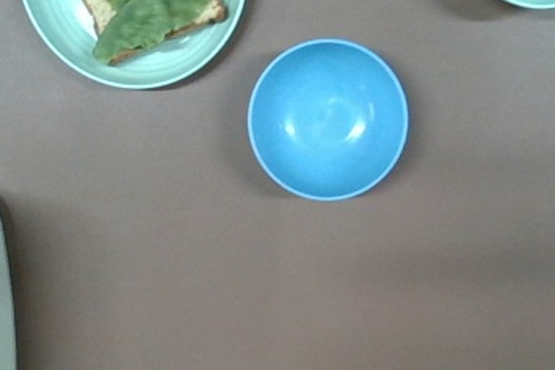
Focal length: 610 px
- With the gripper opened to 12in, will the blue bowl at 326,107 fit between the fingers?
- Yes.
